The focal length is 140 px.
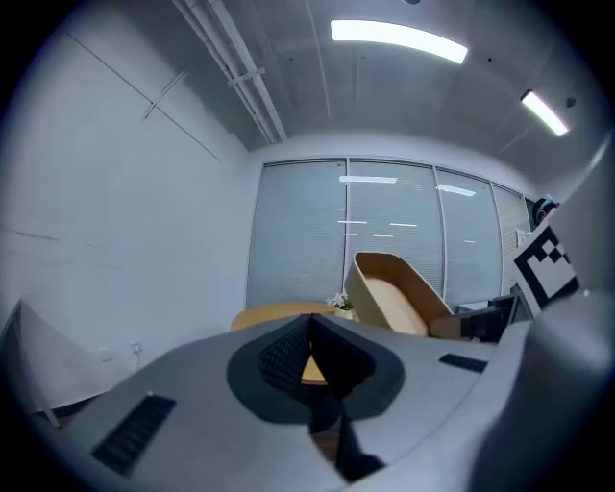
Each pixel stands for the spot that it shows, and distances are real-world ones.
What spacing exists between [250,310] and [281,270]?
58.5 centimetres

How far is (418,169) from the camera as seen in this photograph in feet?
4.413

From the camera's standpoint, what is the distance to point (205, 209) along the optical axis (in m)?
1.107

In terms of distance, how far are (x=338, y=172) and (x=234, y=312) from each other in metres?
1.948

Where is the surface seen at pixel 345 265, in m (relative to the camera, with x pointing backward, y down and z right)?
(-1.368, 0.187, 0.353)

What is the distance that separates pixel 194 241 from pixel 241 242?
0.544 meters

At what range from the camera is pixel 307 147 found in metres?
1.548

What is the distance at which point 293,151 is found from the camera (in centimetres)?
156.7

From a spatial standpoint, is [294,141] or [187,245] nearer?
[187,245]

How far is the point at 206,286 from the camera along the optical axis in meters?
1.108

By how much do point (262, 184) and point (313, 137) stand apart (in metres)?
0.868

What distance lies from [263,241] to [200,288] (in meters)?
0.768

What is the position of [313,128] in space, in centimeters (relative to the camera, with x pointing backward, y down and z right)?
(-157.1, -153.3, 6.2)

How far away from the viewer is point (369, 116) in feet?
4.873

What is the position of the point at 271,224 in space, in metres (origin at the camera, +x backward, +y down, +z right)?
(-1.524, -0.238, -0.404)

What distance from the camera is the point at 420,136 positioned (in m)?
1.356

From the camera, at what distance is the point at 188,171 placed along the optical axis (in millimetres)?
899

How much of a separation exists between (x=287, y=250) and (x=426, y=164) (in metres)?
1.902

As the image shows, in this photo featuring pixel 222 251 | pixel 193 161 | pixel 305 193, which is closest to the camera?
pixel 193 161

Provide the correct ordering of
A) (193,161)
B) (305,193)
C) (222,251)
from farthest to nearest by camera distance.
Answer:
(305,193) > (222,251) > (193,161)

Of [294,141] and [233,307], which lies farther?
[294,141]

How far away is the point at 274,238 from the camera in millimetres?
1503

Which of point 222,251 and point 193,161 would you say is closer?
point 193,161
